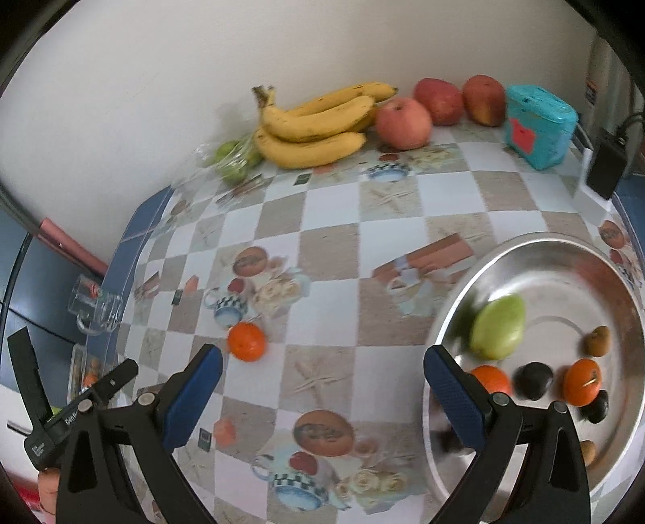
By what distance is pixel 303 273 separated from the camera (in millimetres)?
252

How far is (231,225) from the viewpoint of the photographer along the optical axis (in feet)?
1.103

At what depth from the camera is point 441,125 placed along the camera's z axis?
0.923 feet

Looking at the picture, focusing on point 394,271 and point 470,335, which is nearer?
point 470,335

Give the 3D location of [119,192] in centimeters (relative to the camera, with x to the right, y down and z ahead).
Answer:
(-66.4, -27.9, 57.4)

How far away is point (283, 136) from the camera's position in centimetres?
30.5

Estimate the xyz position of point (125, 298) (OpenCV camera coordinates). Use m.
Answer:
(-0.412, 0.046, 0.398)

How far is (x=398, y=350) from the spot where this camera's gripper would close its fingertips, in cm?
8.5

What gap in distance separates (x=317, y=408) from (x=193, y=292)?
0.756ft

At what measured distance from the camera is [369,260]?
0.229 meters

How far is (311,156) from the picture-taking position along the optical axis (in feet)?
1.004

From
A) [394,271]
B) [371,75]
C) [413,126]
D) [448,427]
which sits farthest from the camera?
[371,75]

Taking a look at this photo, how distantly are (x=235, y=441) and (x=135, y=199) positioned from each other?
2.568ft

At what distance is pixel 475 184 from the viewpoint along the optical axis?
0.719 ft

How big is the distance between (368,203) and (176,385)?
0.801 feet

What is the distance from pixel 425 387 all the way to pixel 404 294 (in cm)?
8.6

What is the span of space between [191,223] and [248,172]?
0.432 ft

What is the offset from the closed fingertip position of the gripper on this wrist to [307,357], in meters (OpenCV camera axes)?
(-0.014, 0.035, 0.082)

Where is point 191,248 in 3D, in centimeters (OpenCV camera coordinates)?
(-20.7, -4.6, 35.4)

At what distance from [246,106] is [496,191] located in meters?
0.438

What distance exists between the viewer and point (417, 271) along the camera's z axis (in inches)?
8.15

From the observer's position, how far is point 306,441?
0.175 meters

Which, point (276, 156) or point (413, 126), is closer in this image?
point (413, 126)

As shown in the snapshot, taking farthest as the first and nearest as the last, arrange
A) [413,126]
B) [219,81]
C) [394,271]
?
[219,81] → [413,126] → [394,271]

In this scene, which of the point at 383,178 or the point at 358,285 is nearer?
the point at 358,285

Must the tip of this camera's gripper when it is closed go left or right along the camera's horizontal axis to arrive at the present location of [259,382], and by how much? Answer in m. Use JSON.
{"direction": "left", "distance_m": 0.061}

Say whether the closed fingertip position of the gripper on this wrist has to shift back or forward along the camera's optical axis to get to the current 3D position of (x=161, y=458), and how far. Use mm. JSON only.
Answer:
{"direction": "back", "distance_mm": 90}
